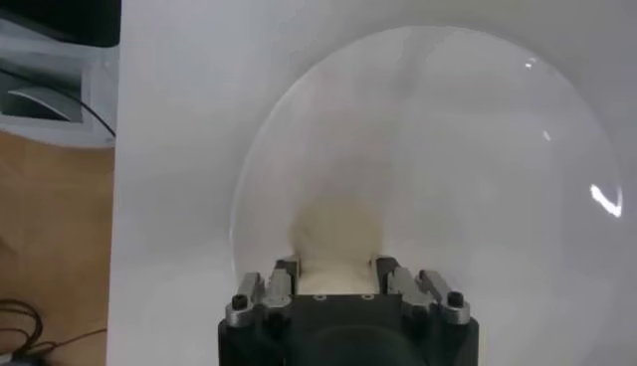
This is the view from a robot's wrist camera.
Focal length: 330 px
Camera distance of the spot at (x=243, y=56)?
24.9 cm
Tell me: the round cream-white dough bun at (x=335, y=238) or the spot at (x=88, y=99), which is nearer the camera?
the round cream-white dough bun at (x=335, y=238)
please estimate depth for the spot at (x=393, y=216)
26.2 cm
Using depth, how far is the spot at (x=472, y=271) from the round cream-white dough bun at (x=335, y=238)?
11.8 cm
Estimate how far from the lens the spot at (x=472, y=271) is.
27.2 cm
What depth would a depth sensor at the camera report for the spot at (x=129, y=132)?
24.2 cm
